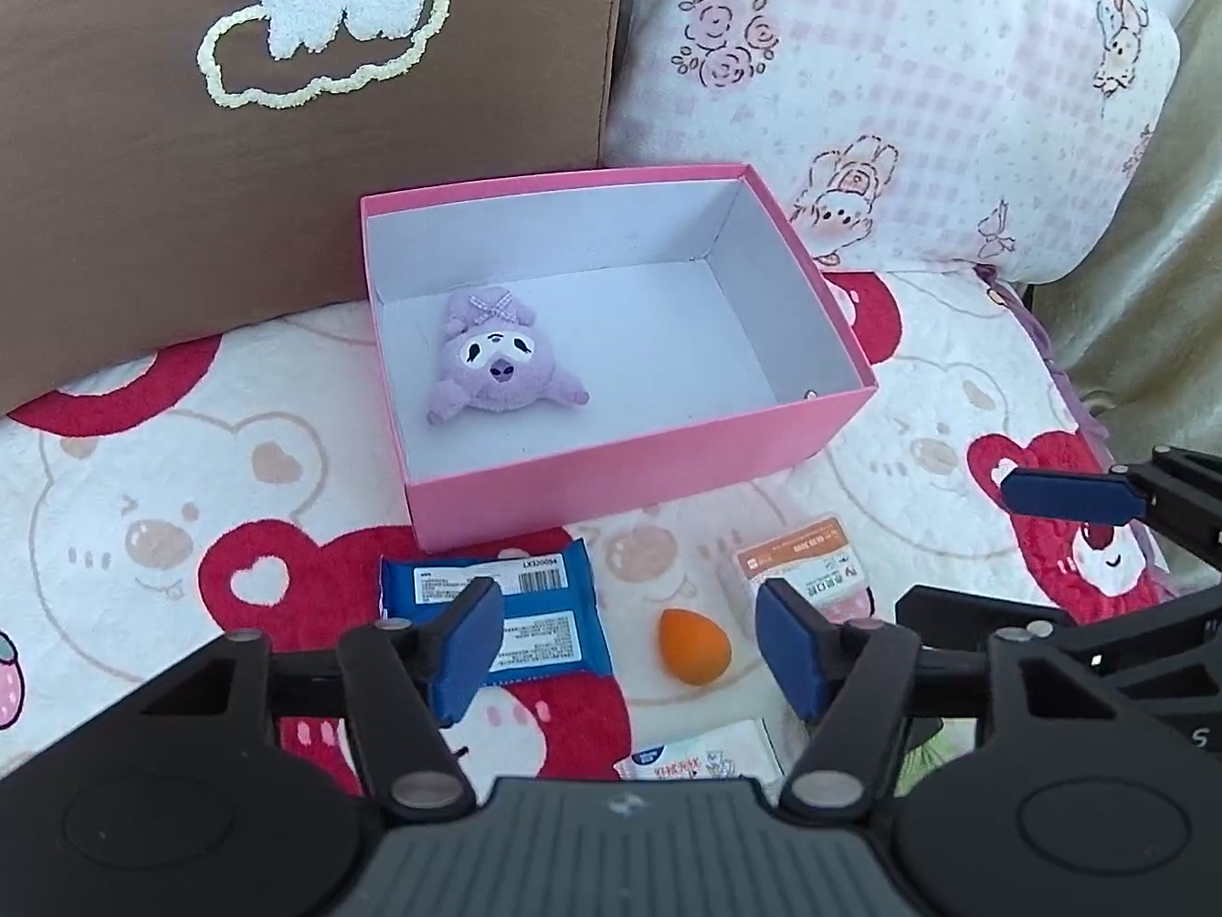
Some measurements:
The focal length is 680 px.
Q1. After a left-right mirror of this image, would the part of the pink-patterned pillow at (943, 89) sit in the right or left half?
A. right
B. left
A1. B. left

Q2. Does dragging the pink-patterned pillow at (943, 89) leftward take it away from the middle of the image?
A. yes
B. no
A2. B. no

